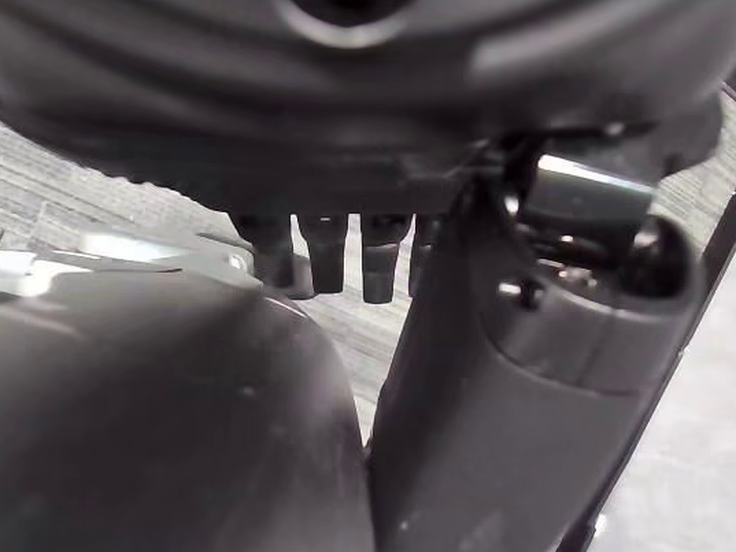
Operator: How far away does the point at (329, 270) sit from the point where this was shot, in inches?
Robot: 6.7 inches
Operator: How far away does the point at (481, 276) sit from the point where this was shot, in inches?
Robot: 1.9 inches
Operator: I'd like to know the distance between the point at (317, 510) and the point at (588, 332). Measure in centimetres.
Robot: 4.8 centimetres
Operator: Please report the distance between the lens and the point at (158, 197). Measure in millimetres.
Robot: 577 millimetres
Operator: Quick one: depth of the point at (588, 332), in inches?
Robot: 1.6 inches
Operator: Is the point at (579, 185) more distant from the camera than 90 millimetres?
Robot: no
